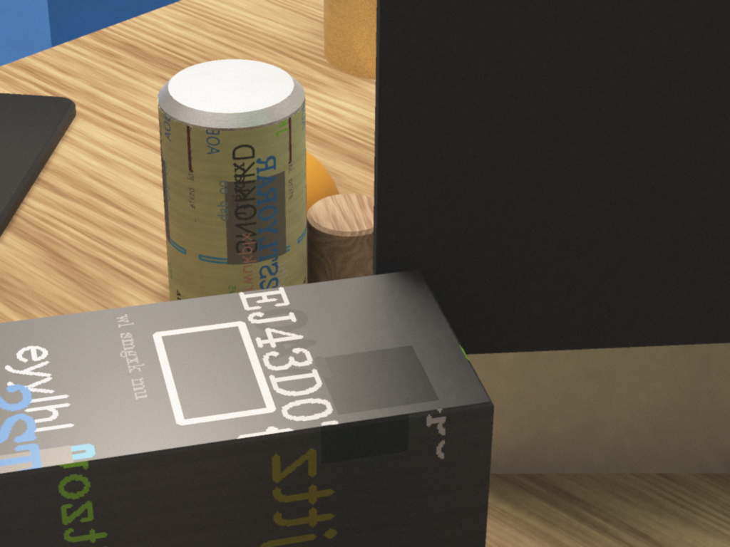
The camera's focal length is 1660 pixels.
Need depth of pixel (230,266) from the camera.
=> 60.5 cm
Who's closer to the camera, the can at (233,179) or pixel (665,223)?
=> pixel (665,223)
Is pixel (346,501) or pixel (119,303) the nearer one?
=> pixel (346,501)
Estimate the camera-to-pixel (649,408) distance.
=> 60.7 cm
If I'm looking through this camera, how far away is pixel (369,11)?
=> 89.7 cm
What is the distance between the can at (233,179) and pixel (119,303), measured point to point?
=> 15.4 cm
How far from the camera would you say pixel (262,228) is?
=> 60.0 cm
